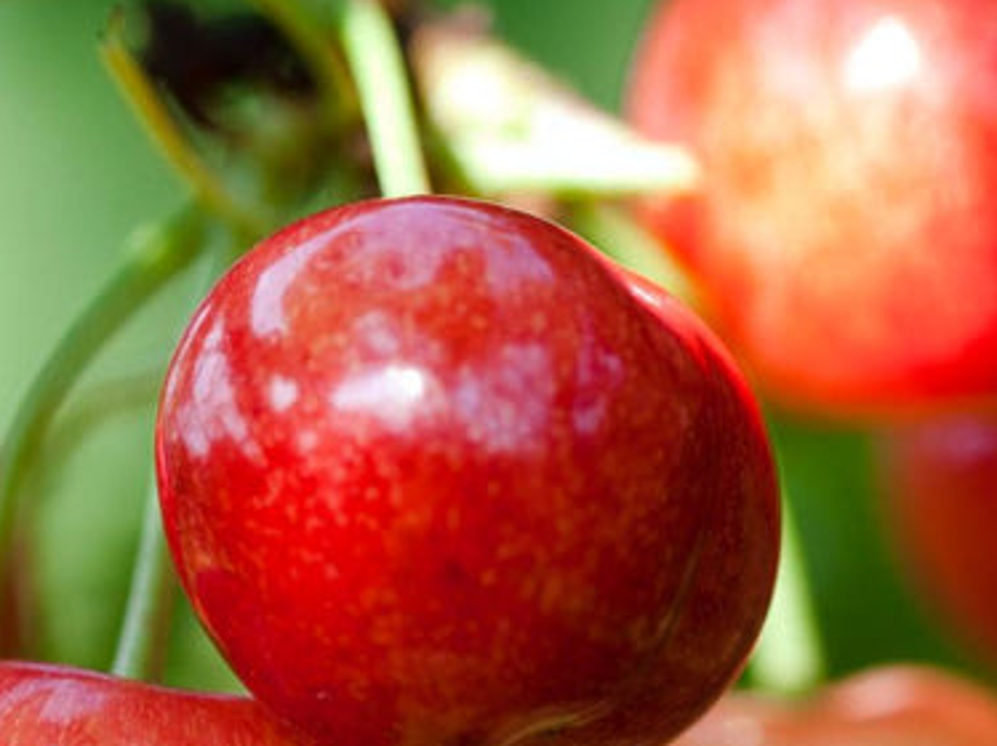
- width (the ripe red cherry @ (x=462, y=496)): 0.023 meters
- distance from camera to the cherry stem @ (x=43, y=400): 0.173 meters
